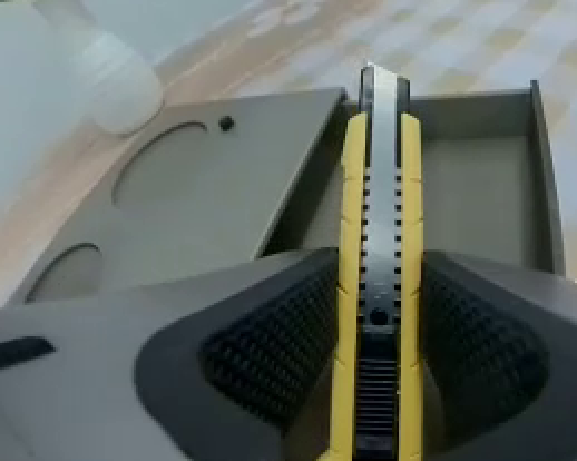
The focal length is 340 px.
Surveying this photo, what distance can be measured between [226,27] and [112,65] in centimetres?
30.8

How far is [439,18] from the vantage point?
261mm

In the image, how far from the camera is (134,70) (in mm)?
414

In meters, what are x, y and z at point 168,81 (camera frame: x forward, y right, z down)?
(0.538, -0.212, -0.231)

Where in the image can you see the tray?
(482, 170)

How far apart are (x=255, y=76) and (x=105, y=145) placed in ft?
0.879

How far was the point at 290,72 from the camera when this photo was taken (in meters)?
0.342

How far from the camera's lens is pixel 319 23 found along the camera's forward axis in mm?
397

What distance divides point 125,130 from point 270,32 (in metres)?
0.253

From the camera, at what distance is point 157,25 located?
41.15 inches

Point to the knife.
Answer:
[377, 203]

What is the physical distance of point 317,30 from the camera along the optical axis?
1.256 feet

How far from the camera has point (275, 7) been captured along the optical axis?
21.79 inches

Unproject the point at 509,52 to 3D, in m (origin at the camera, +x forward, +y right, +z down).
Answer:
(0.189, 0.162, -0.124)

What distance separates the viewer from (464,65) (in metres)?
0.207
